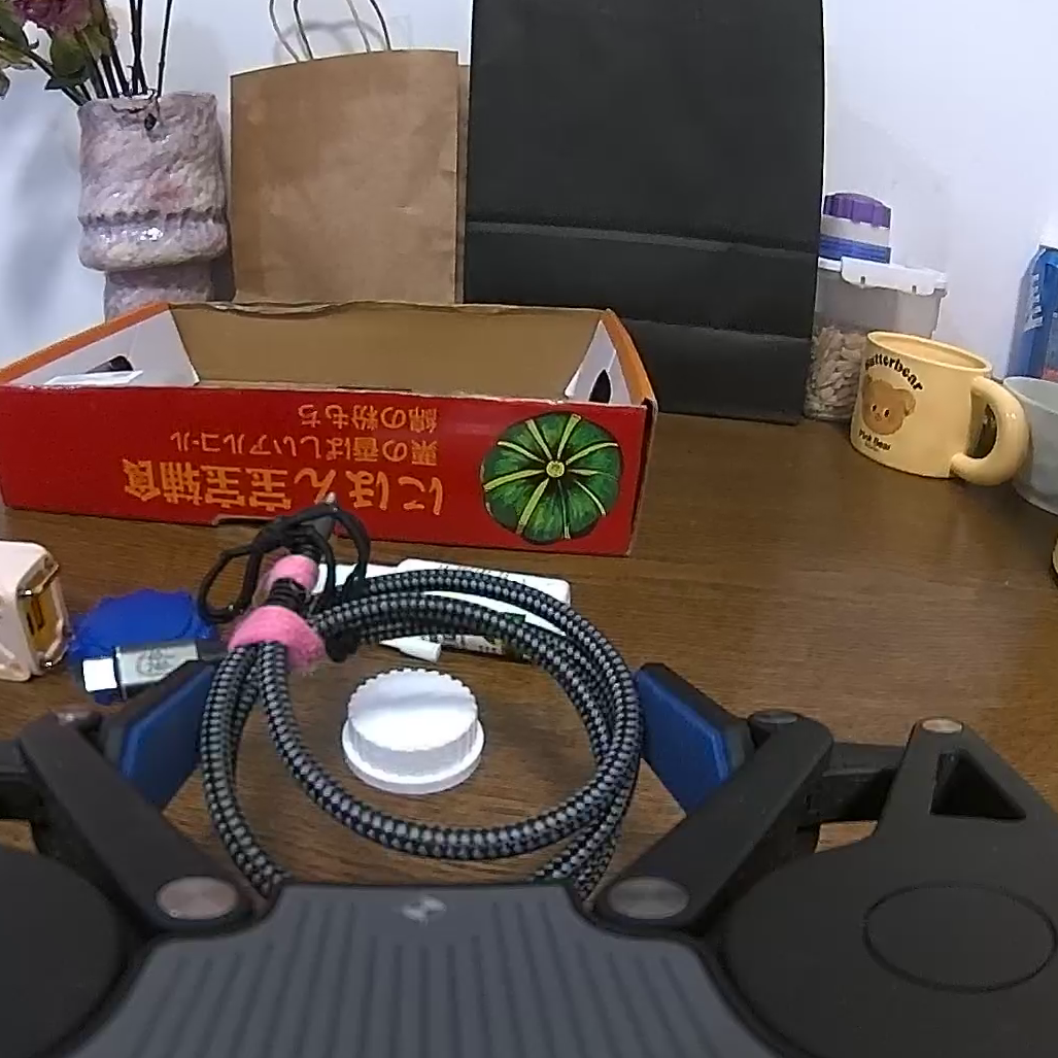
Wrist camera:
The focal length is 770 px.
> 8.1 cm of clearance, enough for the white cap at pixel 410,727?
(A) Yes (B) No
A
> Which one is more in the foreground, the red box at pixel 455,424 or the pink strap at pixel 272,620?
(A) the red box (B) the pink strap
B
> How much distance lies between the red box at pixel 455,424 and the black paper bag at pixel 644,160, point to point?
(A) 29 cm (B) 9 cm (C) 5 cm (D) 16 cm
A
